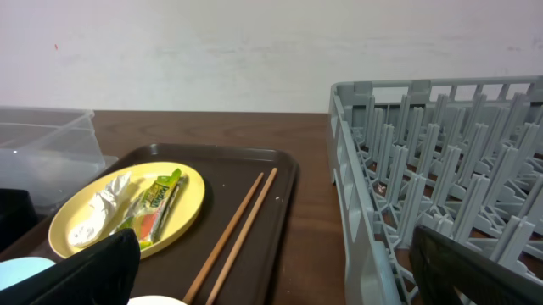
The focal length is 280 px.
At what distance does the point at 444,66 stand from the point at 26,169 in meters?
0.681

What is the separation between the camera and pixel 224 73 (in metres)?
0.602

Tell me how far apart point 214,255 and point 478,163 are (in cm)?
36.6

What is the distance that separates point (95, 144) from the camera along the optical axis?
44.2 centimetres

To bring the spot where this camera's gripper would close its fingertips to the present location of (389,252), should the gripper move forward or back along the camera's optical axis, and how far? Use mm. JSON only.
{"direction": "forward", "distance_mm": 82}

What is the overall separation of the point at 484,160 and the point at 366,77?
25.4 centimetres

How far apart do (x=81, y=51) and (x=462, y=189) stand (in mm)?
802

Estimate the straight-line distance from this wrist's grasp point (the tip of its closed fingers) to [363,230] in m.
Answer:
0.127

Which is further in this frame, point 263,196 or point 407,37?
point 407,37

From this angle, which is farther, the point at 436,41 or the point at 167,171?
the point at 436,41

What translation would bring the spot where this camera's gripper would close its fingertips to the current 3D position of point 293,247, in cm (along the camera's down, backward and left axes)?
(7.0, -20.5, -2.6)

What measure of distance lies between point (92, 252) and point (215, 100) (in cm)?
58.7

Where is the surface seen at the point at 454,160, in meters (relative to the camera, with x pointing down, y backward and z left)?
(0.010, -0.295, -0.200)

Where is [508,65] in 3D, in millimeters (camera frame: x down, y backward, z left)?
(-155, -493, -433)

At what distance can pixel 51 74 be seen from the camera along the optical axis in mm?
695

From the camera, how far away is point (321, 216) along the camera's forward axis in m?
0.337

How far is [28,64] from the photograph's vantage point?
0.696 m

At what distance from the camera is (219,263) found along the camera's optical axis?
28.3 cm

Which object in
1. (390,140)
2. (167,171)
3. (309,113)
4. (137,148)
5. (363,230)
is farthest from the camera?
(309,113)

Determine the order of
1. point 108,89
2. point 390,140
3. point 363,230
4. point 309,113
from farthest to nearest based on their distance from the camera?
1. point 108,89
2. point 309,113
3. point 390,140
4. point 363,230

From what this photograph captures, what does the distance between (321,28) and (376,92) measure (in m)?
0.163

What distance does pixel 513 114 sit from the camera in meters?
0.413

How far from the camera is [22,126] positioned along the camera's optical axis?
479mm

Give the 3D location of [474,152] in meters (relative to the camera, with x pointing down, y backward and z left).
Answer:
(0.002, -0.339, -0.256)

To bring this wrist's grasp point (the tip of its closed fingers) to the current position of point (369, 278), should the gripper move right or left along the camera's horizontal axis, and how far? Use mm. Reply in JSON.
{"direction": "right", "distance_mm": 68}

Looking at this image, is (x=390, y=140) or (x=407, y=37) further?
(x=407, y=37)

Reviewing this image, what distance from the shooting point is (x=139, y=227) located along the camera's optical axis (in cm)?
32.6
